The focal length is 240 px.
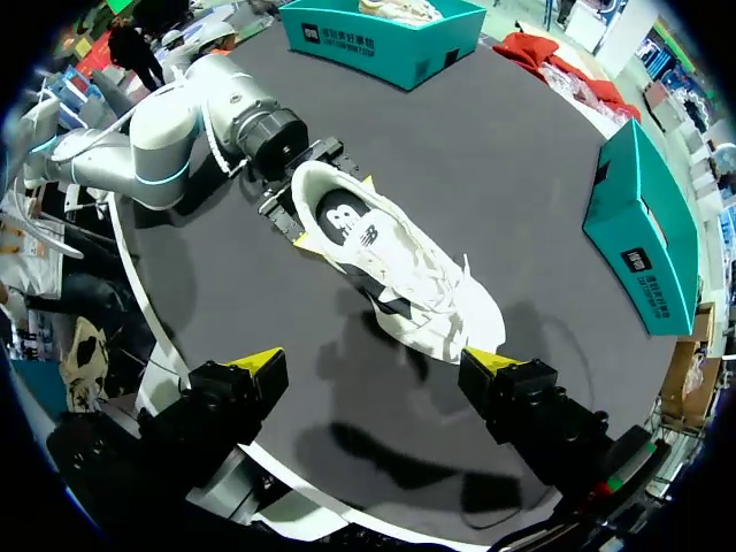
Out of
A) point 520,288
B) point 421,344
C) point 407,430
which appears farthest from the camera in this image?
point 520,288

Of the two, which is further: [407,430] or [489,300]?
[407,430]

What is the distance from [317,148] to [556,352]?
443mm

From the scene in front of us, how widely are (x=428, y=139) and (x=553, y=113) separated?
0.349 m

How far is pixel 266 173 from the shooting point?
0.248 metres

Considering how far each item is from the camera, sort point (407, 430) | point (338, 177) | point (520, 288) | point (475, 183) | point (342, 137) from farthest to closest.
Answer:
1. point (342, 137)
2. point (475, 183)
3. point (520, 288)
4. point (407, 430)
5. point (338, 177)

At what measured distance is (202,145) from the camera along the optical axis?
373 mm

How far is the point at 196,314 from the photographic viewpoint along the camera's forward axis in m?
0.315

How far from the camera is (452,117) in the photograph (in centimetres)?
34.9

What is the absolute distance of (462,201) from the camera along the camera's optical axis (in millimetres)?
322

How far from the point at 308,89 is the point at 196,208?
312 millimetres

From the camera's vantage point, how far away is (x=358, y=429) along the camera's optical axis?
0.277 m

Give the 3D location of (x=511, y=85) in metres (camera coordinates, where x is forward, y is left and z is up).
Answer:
(0.364, -0.312, 0.400)

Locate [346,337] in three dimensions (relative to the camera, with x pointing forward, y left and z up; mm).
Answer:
(300, 31, -92)

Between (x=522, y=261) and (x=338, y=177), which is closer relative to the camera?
(x=338, y=177)

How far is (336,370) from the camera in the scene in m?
0.293

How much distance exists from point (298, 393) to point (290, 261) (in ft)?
0.601

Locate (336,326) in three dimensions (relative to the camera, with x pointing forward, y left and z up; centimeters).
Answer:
(30.2, 4.4, -7.7)

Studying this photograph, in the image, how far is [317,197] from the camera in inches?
10.04

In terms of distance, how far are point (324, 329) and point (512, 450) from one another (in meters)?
0.356

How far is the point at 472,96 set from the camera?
0.358 meters

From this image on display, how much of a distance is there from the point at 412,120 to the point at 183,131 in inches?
13.73

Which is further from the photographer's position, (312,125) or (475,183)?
(312,125)
